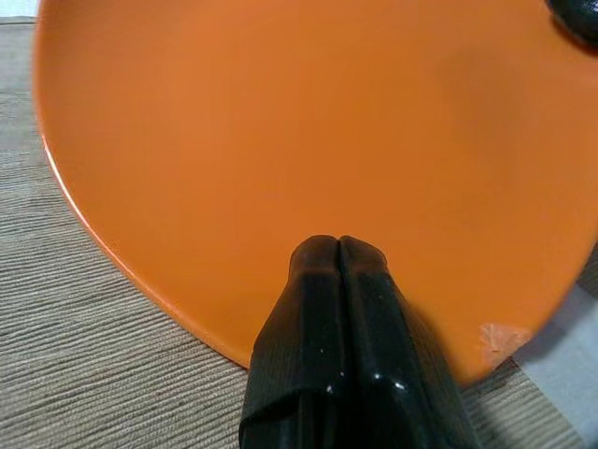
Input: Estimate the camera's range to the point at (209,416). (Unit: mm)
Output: 86 mm
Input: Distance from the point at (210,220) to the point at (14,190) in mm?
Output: 67 mm
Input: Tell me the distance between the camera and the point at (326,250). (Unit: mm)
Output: 92 mm
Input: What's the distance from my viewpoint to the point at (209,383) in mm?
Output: 90 mm
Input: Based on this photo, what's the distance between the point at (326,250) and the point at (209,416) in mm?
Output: 46 mm
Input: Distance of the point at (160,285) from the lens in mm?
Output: 108 mm
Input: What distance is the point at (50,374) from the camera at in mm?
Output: 87 mm
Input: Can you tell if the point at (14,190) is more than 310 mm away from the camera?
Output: nope
